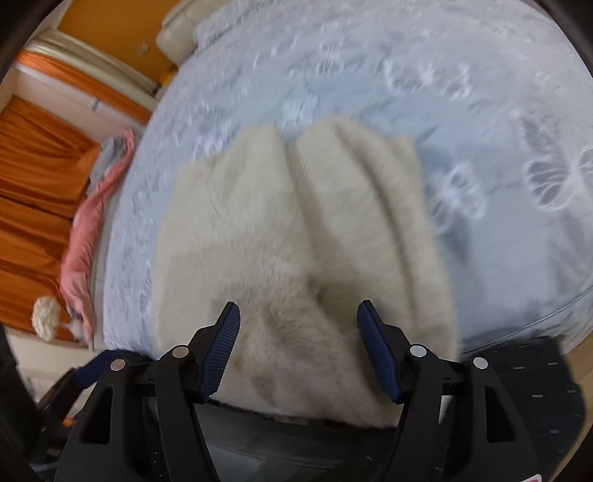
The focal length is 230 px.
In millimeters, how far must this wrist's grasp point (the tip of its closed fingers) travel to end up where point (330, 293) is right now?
22

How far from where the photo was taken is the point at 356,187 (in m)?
0.15

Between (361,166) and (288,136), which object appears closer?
(361,166)

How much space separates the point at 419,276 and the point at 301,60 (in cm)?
40.4

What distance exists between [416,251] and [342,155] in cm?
8.7

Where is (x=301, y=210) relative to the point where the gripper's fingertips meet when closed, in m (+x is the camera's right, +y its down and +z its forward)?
(0.001, -0.063, 0.029)

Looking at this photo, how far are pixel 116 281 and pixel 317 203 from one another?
65.5 centimetres

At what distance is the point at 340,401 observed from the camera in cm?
11.3

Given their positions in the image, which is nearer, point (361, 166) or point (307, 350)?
point (307, 350)

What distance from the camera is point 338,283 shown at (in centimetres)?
13.8

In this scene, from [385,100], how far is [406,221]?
0.529 ft

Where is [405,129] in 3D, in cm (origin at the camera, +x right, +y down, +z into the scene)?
(10.2, -11.4, 18.1)

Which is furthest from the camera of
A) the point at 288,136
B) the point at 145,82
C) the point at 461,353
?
the point at 145,82

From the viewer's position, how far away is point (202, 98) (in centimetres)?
50.6

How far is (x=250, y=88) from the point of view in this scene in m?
0.36

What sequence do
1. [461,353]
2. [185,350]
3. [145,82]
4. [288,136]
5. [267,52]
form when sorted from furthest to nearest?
[145,82] → [267,52] → [288,136] → [461,353] → [185,350]

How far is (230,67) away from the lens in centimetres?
49.1

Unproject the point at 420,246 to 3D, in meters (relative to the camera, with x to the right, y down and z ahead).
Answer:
(0.074, -0.002, 0.125)

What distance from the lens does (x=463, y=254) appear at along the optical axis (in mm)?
134

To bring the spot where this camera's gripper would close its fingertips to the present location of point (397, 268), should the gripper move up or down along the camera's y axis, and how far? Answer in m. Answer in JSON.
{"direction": "up", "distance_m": 0.025}

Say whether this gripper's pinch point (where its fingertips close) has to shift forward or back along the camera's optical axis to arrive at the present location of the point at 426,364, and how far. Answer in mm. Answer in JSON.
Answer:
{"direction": "back", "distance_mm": 66}

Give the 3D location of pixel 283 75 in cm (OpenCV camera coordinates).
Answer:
(-2.6, -30.3, 31.7)

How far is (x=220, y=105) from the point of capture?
1.343 ft

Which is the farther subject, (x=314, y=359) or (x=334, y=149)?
(x=334, y=149)

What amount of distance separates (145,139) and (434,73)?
108.8 cm

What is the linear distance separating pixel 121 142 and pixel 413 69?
84.16 inches

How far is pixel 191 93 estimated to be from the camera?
60.7 centimetres
